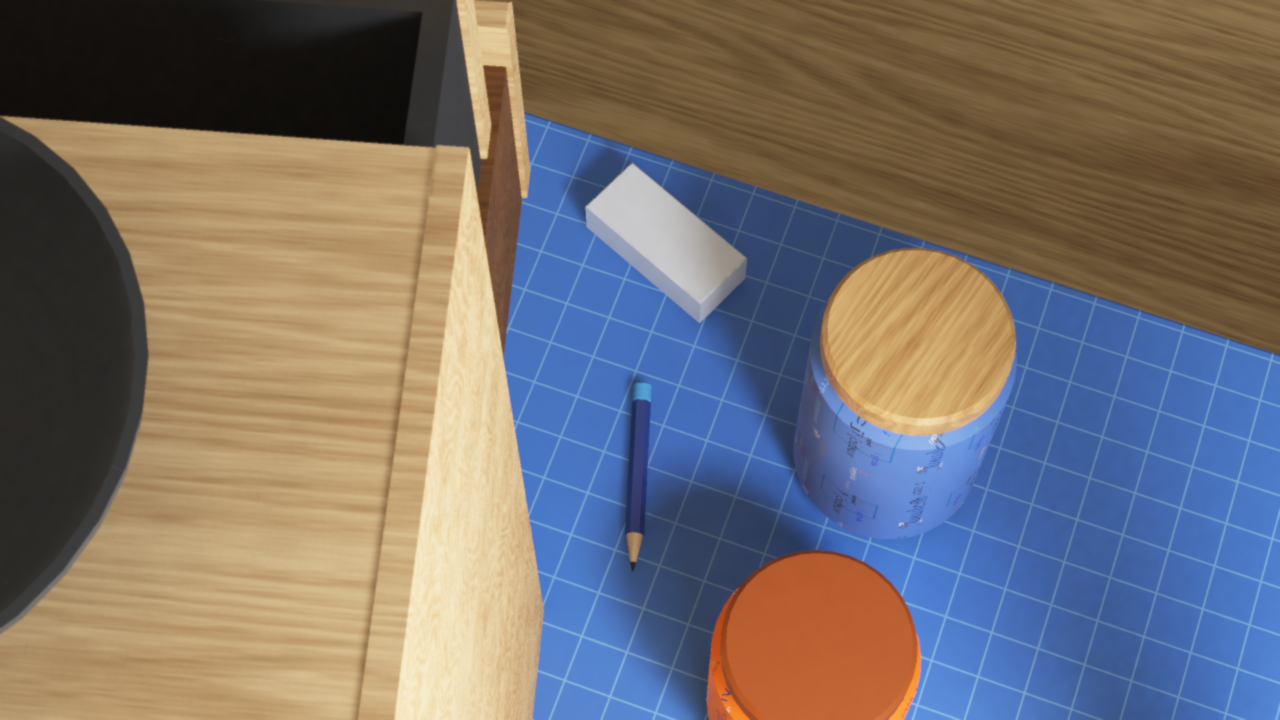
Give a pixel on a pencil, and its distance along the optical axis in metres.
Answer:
(638,468), 0.941 metres

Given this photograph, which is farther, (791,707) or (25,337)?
(791,707)

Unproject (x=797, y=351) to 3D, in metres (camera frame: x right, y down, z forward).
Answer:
(0.070, -0.004, 0.971)

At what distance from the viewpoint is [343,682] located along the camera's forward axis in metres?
0.492

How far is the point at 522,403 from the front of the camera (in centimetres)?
96.2

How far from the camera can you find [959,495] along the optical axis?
0.910 meters

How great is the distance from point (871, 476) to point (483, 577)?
248mm

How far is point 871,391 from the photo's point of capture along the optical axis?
2.681 feet

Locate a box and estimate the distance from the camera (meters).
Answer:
(666, 242), 0.967 meters

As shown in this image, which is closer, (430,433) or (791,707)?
(430,433)

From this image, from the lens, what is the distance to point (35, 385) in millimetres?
515

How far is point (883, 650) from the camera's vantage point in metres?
0.820

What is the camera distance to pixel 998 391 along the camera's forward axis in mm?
821

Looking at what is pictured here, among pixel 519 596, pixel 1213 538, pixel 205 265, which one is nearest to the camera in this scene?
pixel 205 265

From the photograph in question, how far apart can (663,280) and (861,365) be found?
170 millimetres

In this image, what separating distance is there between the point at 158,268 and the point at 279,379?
4.3 centimetres

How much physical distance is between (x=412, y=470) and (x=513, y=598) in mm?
267

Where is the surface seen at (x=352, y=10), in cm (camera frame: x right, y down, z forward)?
(-8.0, -9.7, 60.2)

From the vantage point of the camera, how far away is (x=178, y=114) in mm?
666
